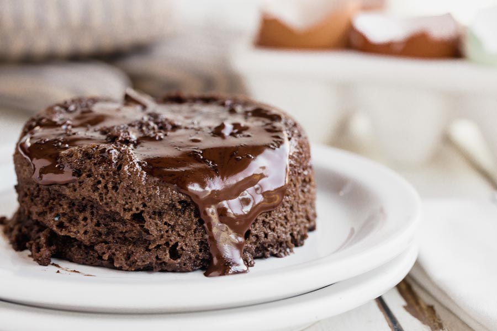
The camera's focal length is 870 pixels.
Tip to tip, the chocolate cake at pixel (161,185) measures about 0.078 m.
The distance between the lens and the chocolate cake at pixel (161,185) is 0.222 m.
